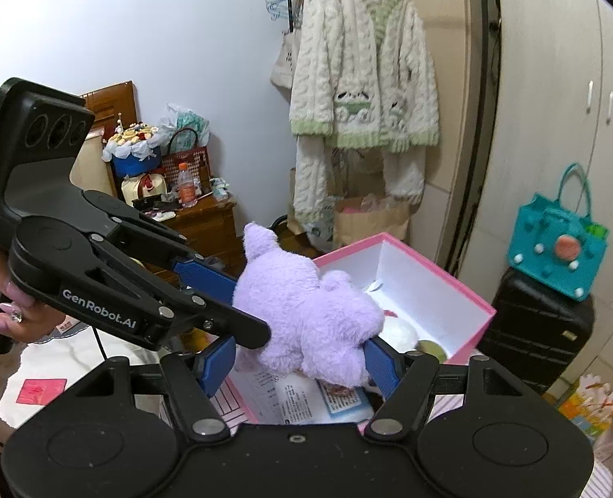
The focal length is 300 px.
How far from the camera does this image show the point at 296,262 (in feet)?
0.58

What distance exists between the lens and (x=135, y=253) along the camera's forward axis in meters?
0.18

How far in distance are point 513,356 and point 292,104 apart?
1.07 m

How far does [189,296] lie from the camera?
0.13 metres

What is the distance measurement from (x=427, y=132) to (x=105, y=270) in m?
1.12

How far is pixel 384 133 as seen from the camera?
97.2 centimetres

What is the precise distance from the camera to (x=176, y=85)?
1122 mm

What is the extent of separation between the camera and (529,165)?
0.75 metres

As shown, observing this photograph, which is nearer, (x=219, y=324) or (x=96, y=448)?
(x=96, y=448)

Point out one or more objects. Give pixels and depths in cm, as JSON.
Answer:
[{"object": "cluttered nightstand", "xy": [208, 222], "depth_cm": 113.2}, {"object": "white soft toy", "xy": [398, 335], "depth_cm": 29.2}, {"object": "box", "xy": [479, 315], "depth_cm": 31.9}]

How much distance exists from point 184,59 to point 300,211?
88.3cm

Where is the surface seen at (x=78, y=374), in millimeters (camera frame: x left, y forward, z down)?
(575, 548, 304)

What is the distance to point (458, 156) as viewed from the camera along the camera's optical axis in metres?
1.07

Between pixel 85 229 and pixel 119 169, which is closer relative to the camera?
pixel 85 229

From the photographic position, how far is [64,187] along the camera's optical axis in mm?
145

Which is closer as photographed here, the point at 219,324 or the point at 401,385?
the point at 401,385

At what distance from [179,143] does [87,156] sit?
1.338 feet

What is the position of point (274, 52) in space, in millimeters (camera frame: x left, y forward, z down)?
(146, 1257, -979)
